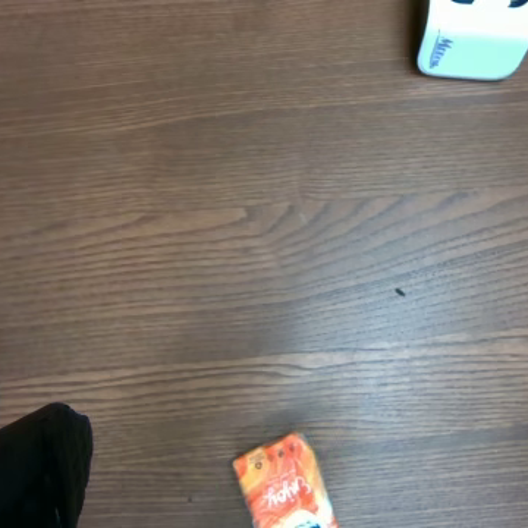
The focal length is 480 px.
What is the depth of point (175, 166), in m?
0.404
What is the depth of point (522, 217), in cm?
40.1
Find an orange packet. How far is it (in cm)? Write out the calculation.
Location: (277, 470)
Opposite edges: (246, 503), (321, 478)
Apparent span = √((321 - 246)² + (503 - 478)²) = 79 px
Actual span ≈ 5.3 cm
Depth = focal length × actual span / apparent span = 480 × 5.3 / 79 = 32.2 cm
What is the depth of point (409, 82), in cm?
42.9
